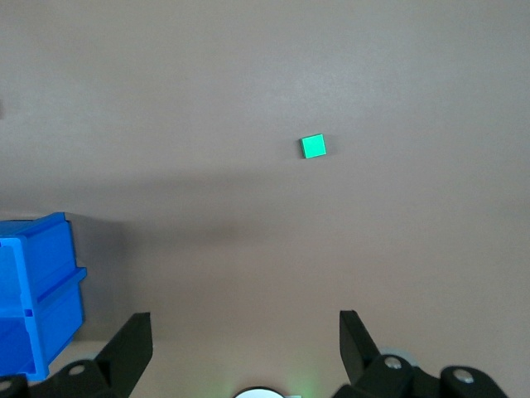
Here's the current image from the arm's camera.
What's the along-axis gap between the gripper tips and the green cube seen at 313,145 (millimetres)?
About 399 mm
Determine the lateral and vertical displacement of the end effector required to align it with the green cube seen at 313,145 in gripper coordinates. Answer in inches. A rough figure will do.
4 in right / 4 in up
